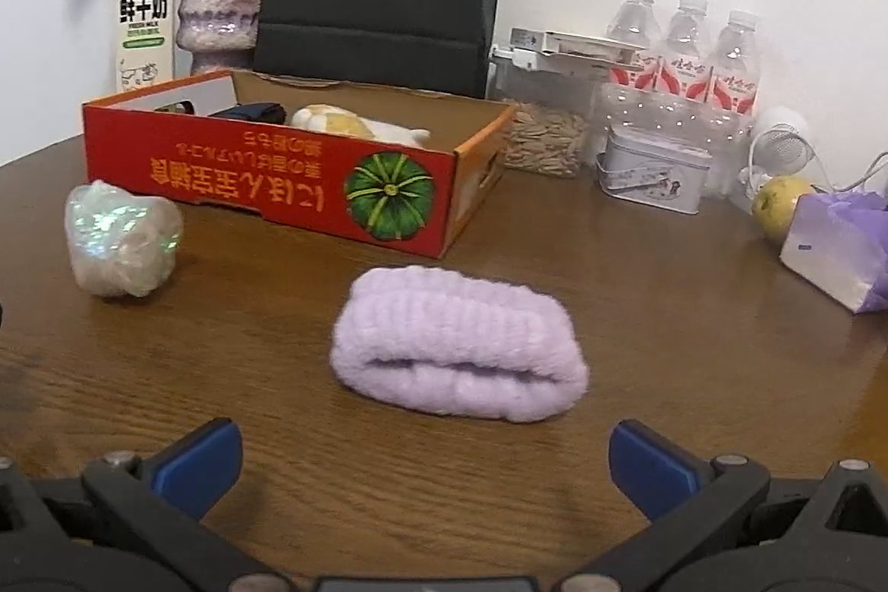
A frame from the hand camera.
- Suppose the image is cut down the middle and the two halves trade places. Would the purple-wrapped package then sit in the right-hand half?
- no
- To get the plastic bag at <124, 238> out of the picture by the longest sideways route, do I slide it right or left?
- right
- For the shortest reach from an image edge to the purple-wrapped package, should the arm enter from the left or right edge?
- right
